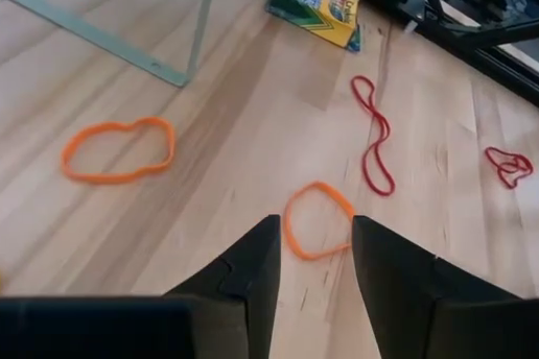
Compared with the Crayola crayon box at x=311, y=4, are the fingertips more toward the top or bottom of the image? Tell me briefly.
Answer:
The fingertips are closer to the bottom edge than the Crayola crayon box at x=311, y=4.
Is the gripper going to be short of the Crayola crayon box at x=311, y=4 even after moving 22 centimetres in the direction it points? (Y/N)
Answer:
Y
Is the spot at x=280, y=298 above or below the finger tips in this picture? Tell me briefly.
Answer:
The spot at x=280, y=298 appears below the finger tips in the picture.
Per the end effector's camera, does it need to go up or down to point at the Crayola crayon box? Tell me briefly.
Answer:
Up, in the image.
